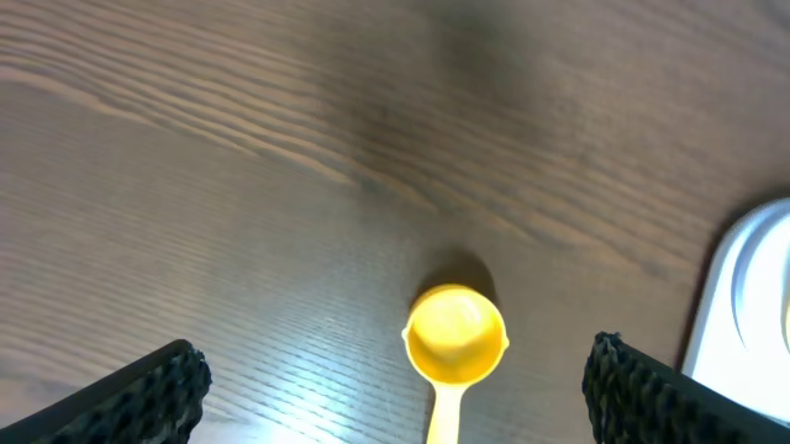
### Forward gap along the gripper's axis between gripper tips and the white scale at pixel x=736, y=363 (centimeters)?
The white scale at pixel x=736, y=363 is 13.2 centimeters ahead.

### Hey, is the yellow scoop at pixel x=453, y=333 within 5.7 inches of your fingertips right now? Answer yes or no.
No.

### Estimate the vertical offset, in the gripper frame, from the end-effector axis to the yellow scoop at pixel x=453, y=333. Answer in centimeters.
In the gripper's frame, the vertical correction needed to align with the yellow scoop at pixel x=453, y=333 is 12.3 centimeters down.

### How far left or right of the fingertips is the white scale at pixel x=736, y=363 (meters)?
For the white scale at pixel x=736, y=363: 0.232 meters right.

